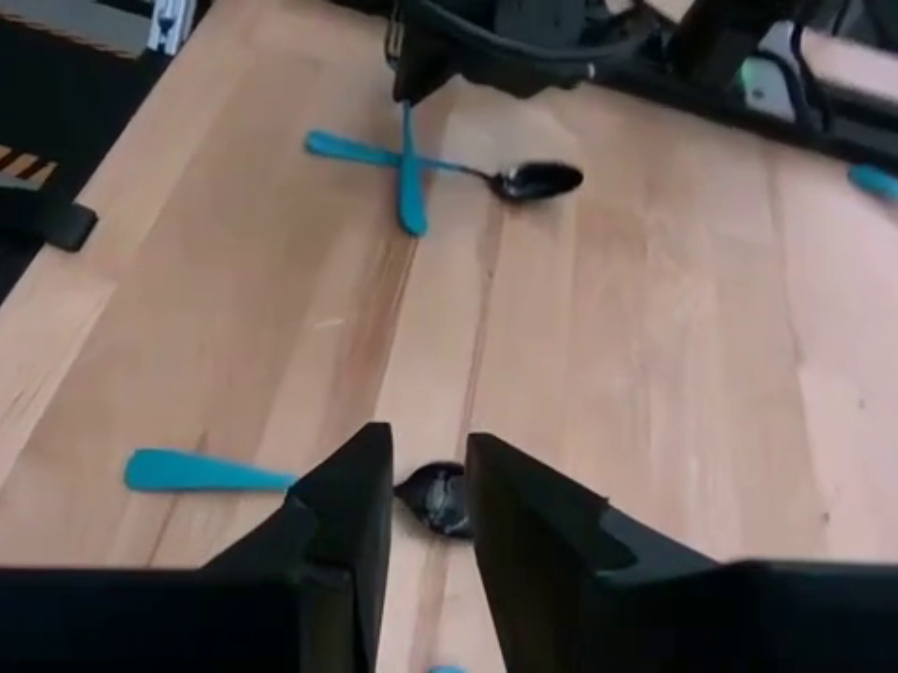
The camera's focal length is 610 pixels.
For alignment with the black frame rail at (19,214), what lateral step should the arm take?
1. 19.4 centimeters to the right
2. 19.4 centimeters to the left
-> 2. 19.4 centimeters to the left
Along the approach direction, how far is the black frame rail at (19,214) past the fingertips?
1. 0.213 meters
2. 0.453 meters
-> 1. 0.213 meters
